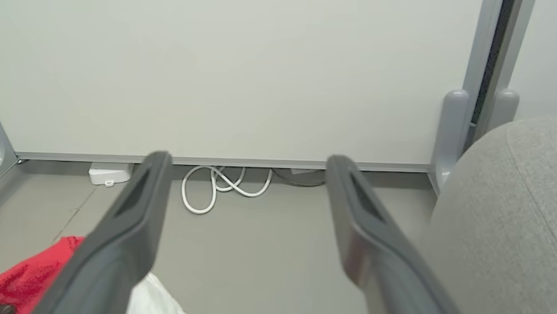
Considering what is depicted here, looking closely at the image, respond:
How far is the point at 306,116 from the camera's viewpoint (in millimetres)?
745

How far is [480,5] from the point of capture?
603mm

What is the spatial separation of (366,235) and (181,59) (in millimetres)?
673

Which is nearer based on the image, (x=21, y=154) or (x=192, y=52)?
(x=192, y=52)

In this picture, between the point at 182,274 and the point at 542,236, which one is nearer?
the point at 542,236

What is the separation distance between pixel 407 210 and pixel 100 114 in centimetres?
65.5

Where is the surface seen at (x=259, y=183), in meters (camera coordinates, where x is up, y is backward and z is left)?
(-0.058, -0.872, 0.045)

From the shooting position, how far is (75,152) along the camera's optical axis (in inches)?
33.57

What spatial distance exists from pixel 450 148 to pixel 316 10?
1.188 feet

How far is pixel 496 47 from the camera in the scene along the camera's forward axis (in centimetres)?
65.2

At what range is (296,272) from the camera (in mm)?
686

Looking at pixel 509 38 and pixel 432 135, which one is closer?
pixel 509 38

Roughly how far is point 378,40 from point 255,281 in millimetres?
451

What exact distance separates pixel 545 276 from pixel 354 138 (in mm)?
496

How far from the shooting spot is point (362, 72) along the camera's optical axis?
685 millimetres

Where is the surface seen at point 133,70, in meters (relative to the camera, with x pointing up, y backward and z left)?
(0.163, -0.718, 0.275)

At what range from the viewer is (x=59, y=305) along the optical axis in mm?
62

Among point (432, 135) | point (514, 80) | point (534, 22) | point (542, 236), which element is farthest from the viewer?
point (432, 135)

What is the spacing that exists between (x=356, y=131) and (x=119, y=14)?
0.478 meters

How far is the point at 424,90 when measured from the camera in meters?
0.694

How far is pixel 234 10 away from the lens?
25.06 inches

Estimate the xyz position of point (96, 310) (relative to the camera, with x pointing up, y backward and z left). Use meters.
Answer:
(-0.026, -0.065, 0.031)

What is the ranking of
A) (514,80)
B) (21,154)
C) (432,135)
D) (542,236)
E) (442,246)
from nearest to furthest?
(542,236)
(442,246)
(514,80)
(432,135)
(21,154)
